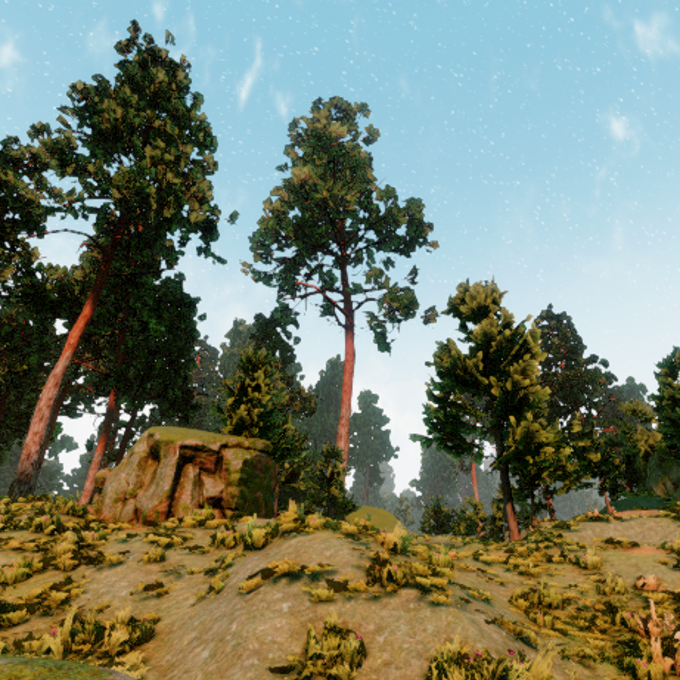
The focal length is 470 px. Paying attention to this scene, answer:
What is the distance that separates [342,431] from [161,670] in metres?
43.8

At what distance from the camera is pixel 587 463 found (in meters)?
18.4

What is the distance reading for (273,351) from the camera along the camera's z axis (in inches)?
2275

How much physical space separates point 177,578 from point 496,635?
17.4 feet

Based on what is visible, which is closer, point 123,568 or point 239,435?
point 123,568

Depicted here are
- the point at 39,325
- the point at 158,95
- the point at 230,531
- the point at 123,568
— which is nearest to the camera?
the point at 123,568

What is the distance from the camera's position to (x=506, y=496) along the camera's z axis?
53.6 ft

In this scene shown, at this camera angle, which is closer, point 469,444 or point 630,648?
point 630,648

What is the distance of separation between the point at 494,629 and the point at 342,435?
4373 cm

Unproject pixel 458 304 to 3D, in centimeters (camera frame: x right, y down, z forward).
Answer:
(526, -154, 2037)

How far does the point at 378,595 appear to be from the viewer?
6.30 meters

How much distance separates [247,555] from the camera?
8400mm

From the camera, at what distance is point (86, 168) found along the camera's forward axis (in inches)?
1107

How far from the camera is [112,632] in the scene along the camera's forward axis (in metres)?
6.19

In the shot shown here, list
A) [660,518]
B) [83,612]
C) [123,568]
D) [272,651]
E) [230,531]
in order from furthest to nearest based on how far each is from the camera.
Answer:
[660,518]
[230,531]
[123,568]
[83,612]
[272,651]

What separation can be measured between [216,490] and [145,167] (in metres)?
18.7

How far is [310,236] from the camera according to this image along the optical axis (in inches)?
2135

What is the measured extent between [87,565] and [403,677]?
6358 mm

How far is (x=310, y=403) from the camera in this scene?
58.2 metres

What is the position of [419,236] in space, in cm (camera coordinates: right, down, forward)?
(1007, -1266, 5774)

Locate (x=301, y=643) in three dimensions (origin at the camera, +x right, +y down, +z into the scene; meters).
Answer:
(-0.42, 3.50, 5.42)

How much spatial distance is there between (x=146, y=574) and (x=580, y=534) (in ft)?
34.0

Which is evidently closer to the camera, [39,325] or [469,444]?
[469,444]
